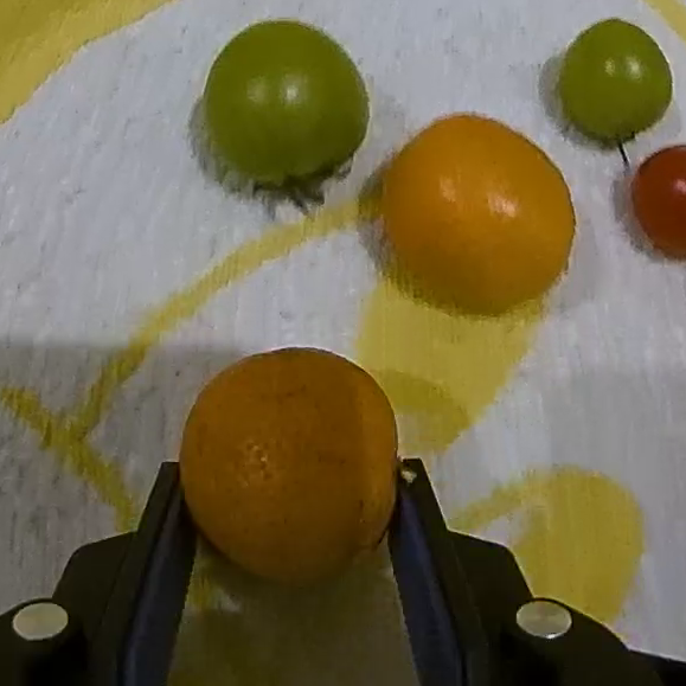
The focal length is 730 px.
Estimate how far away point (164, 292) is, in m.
0.14
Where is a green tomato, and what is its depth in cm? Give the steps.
Location: (288, 110)
Opposite edges: (258, 24), (310, 180)
Span in pixels = √((310 − 258)² + (180 − 24)²) = 164 px
Physical span ≈ 3.3 cm
Distance from the camera = focal length × physical span / span in pixels = 730 × 3.3 / 164 = 14.7 cm
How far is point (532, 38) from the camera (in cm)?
17.9
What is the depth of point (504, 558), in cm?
8.8
